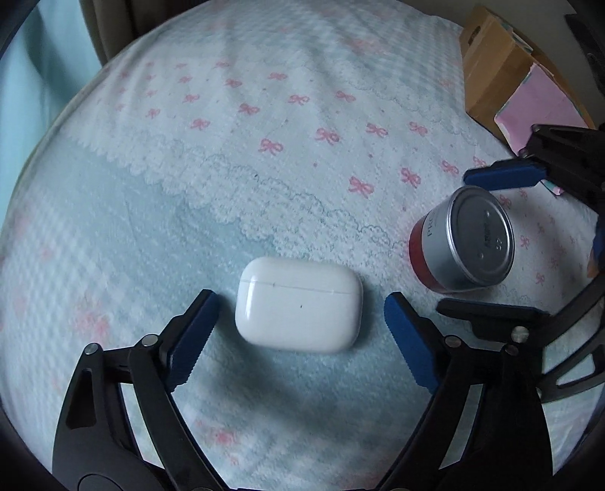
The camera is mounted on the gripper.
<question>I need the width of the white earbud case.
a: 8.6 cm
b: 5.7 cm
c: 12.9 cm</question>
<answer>b: 5.7 cm</answer>
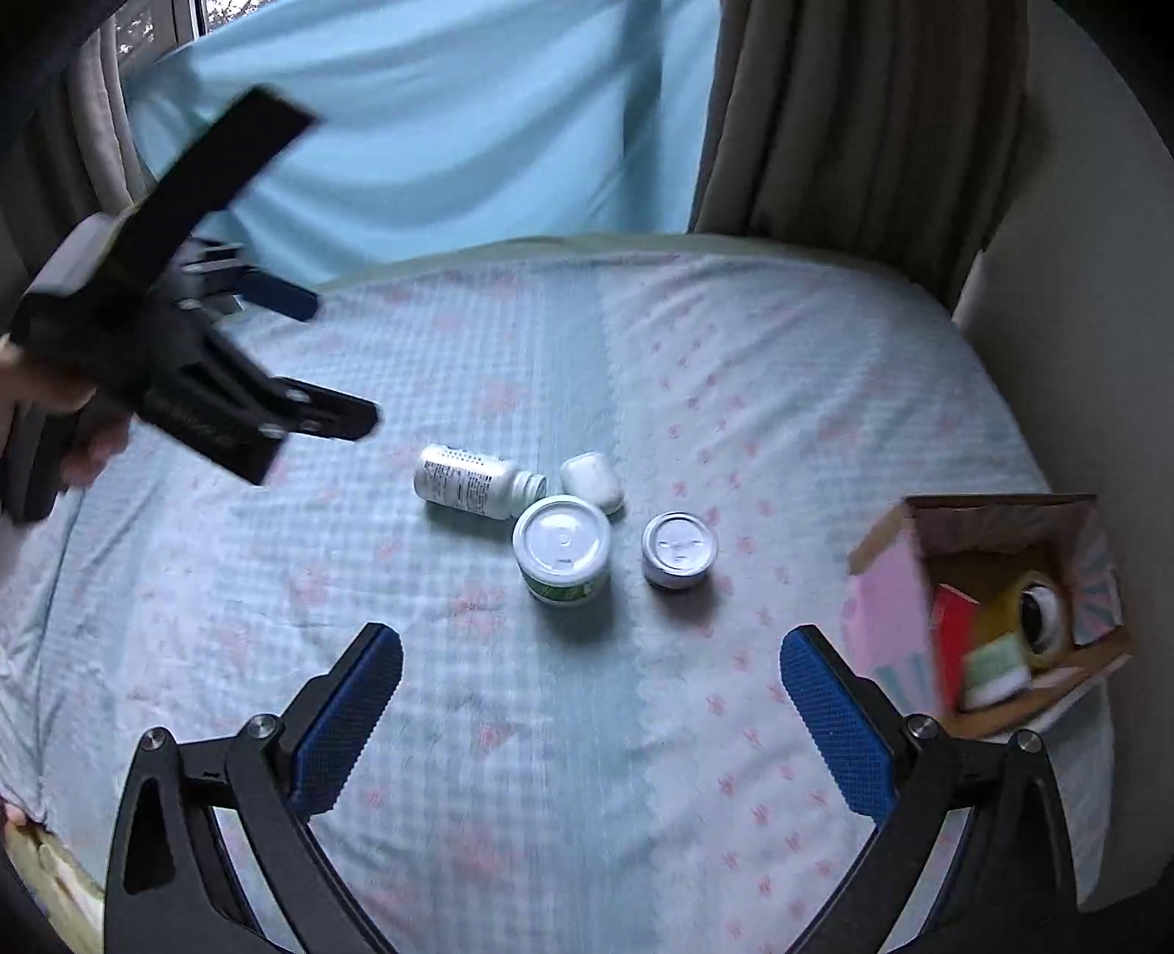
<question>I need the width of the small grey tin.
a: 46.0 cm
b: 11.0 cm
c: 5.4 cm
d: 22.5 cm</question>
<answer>c: 5.4 cm</answer>
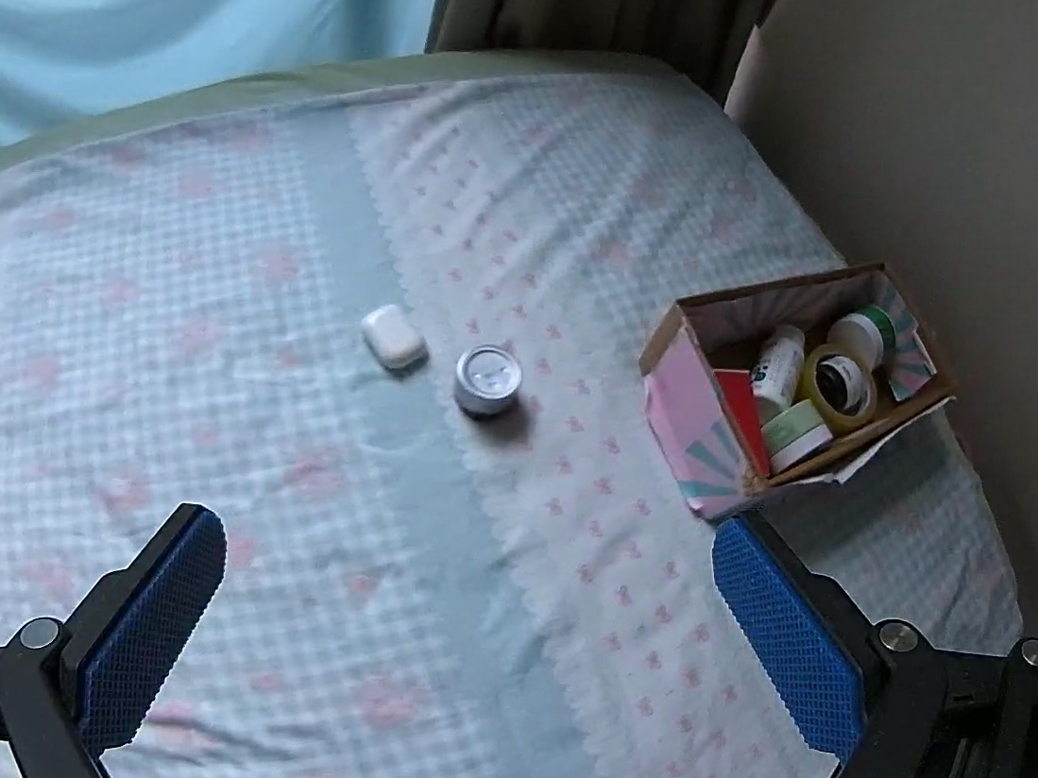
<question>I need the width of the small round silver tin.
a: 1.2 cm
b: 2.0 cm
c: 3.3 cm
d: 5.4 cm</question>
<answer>d: 5.4 cm</answer>
